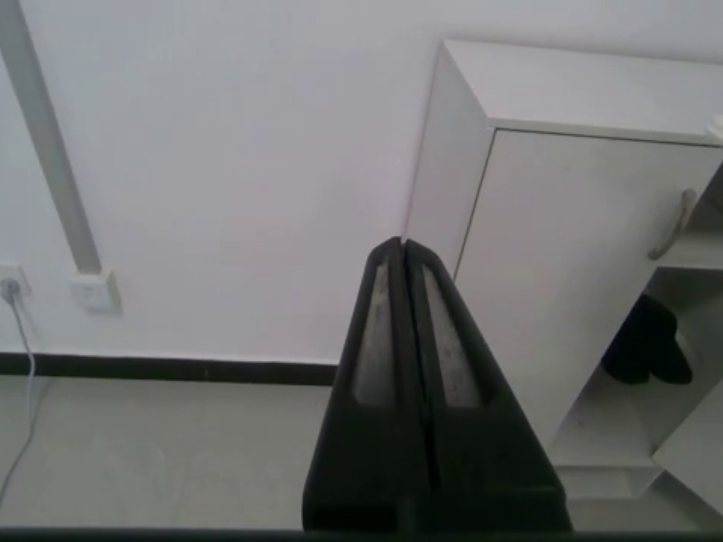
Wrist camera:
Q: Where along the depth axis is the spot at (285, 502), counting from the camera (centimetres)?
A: 97.9
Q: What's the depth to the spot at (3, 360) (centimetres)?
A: 110.0
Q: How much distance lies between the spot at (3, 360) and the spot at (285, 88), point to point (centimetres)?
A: 91.6
